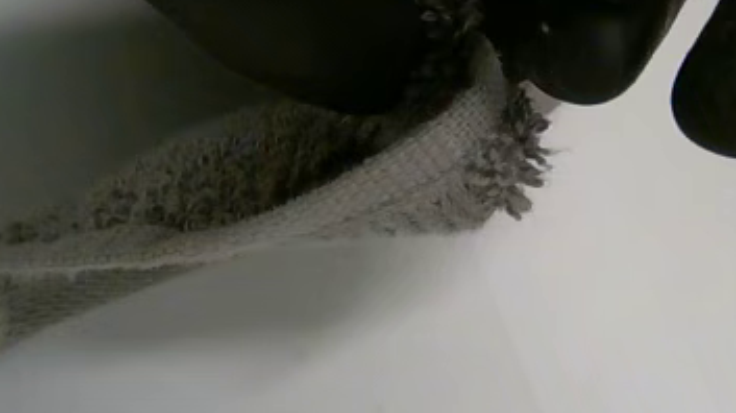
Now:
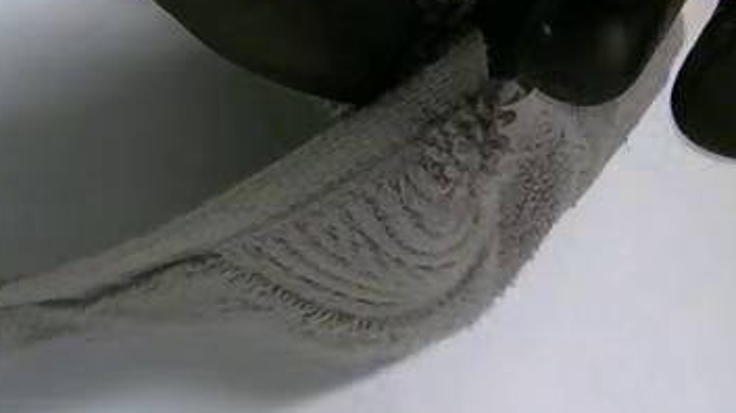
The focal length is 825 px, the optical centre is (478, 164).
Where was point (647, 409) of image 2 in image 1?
[683, 218]
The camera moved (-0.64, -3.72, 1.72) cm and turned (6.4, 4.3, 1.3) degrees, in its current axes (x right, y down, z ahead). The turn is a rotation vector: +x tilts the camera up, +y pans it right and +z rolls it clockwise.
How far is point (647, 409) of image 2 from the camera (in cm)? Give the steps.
Same point in image 1: (683, 218)
Lens distortion: small
With the camera's turn undone = (683, 218) rotated by (-6.4, -4.3, -1.3) degrees = (623, 306)
Shift in y = 306 - 409 = -103 px
Pixels from centre = 306 - 164 = 142 px
Depth = (focal length * move down - pixels from centre * move ahead) / shift = (825 * (-3.72) - 142 * 1.72) / (-103) = (-3069 - 244.24) / (-103) = -3313.24 / (-103) = 32.2 cm
